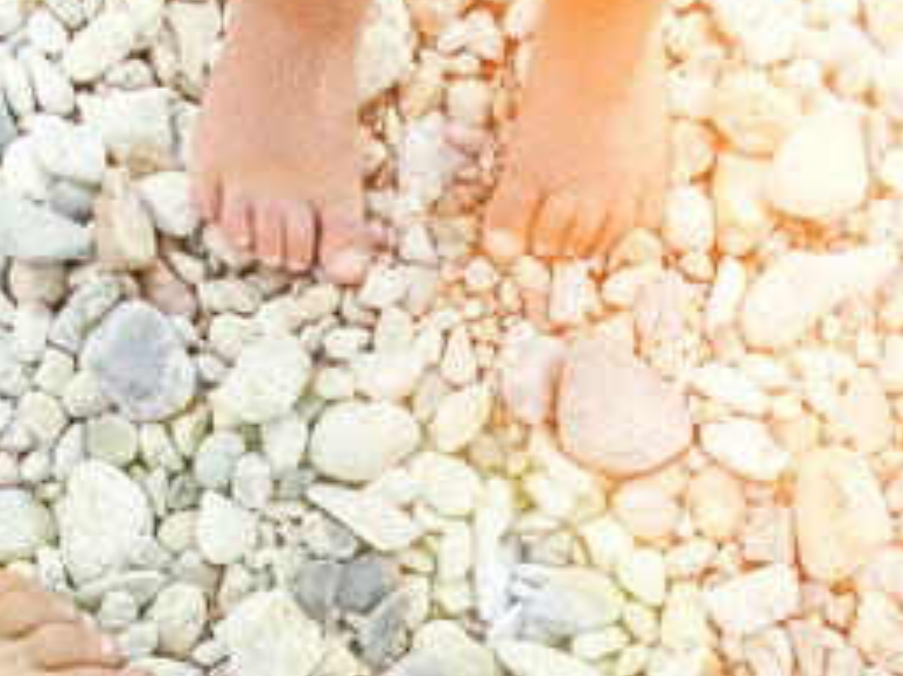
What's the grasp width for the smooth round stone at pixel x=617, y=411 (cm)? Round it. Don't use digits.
six centimetres
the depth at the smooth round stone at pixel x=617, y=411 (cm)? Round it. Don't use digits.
one hundred thirty centimetres
